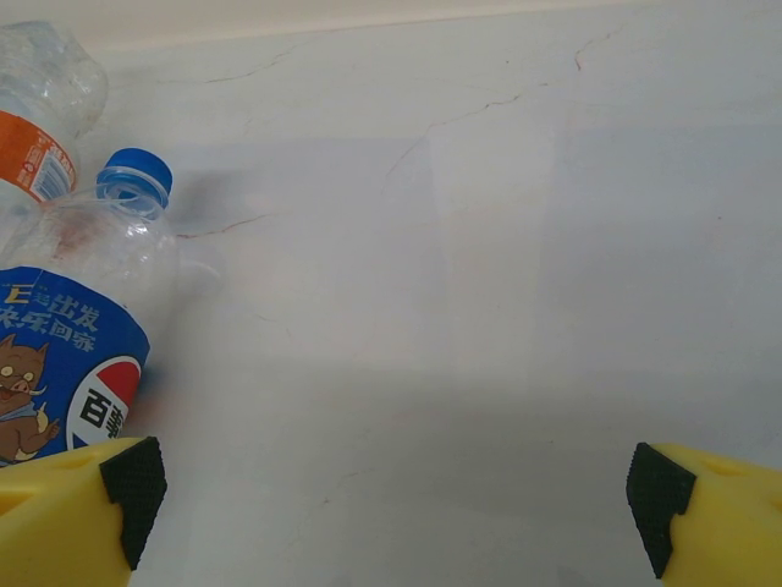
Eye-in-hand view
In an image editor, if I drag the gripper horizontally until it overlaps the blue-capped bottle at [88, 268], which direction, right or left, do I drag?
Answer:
Left.
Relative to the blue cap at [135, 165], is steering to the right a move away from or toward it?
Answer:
Away from.
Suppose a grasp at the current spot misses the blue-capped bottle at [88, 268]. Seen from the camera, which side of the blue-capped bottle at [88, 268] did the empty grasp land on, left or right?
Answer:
Right.
